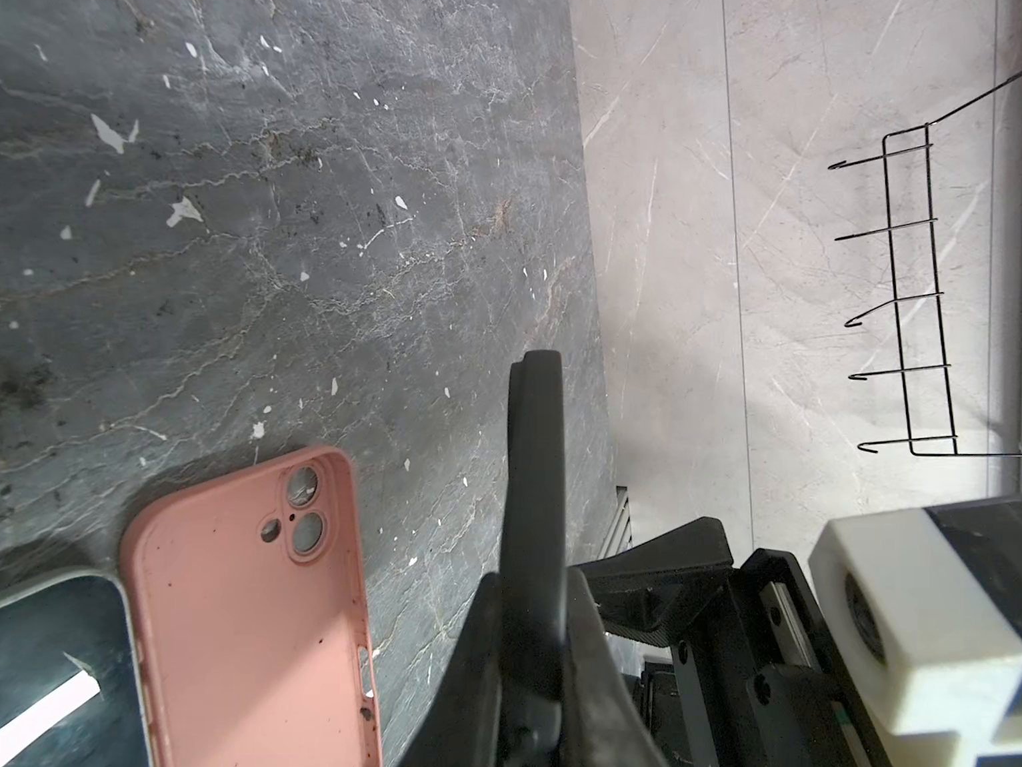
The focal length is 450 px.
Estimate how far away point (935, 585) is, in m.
0.084
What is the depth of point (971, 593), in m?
0.082
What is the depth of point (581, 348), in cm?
51.9
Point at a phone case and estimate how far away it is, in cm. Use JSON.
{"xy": [251, 614], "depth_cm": 15.0}
